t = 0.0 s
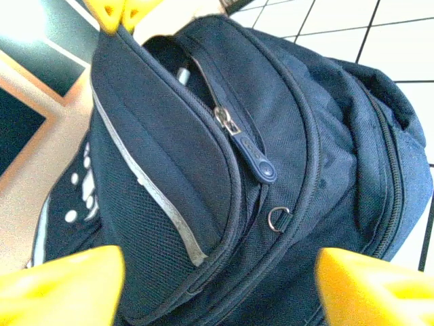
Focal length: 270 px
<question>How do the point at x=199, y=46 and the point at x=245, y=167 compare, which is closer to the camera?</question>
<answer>Going with the point at x=245, y=167.</answer>
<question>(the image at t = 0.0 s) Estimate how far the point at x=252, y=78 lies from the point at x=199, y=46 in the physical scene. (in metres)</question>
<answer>The distance is about 0.049 m.</answer>
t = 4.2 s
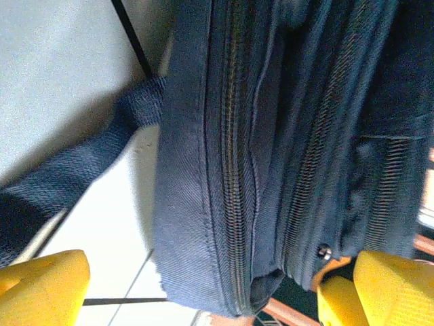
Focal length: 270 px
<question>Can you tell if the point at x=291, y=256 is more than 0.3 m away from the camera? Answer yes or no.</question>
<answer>No.</answer>
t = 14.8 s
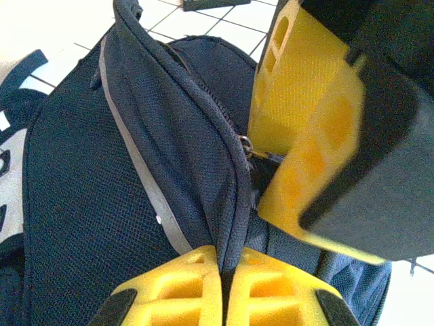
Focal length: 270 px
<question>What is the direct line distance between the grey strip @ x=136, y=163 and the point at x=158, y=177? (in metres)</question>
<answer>Straight line: 0.023 m.</answer>
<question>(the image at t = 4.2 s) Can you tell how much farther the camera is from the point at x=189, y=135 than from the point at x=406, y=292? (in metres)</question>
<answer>Something like 0.027 m.</answer>
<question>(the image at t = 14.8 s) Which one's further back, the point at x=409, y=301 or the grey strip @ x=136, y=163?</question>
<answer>The point at x=409, y=301 is the farther one.</answer>
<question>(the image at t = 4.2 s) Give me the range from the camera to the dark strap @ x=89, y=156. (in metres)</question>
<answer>That's 0.099 m.</answer>
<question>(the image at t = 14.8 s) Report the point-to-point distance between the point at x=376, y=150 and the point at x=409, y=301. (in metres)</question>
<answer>0.293 m</answer>
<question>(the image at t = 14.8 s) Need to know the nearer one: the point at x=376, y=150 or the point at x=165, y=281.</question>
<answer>I'd say the point at x=376, y=150.</answer>
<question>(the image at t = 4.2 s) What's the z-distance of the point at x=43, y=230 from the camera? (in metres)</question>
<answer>Approximately 0.094 m.</answer>
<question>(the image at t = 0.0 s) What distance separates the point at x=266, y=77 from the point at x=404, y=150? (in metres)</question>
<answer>About 0.099 m.</answer>
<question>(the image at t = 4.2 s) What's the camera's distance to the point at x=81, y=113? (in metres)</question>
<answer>Close to 0.090 m.</answer>
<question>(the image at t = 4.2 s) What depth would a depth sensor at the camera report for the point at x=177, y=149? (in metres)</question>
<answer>It's 0.103 m away.</answer>
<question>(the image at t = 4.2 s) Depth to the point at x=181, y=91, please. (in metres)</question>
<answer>It's 0.095 m away.</answer>
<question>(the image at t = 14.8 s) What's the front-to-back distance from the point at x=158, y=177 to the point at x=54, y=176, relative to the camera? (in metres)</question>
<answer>Estimated 0.052 m.</answer>
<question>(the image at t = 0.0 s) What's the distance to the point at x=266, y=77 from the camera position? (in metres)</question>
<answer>The point at x=266, y=77 sits about 0.169 m away.</answer>
